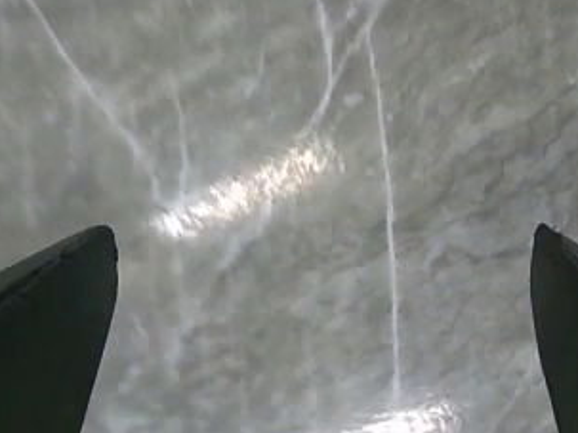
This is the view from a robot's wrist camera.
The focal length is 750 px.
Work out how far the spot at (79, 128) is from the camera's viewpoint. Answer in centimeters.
38.2 centimeters

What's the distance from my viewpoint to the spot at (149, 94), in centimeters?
37.1 centimeters

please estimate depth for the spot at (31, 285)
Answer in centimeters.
11.6 centimeters

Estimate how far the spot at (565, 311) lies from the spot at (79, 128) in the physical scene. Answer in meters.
0.305 meters

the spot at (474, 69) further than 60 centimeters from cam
nope

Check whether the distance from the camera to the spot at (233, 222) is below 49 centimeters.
yep

